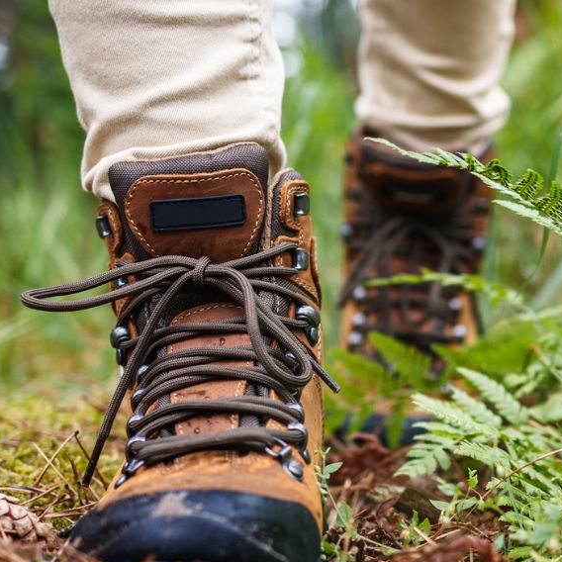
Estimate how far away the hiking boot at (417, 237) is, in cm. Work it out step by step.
Edges: (368, 129), (362, 353)
Real size ≈ 13.0 cm
Size in pixels = sqrt((368 - 362)^2 + (353 - 129)^2) = 224 px
Focal length ≈ 1660 px
Distance = focal length * real size / size in pixels = 1660 * 13.0 / 224 = 96.3 cm
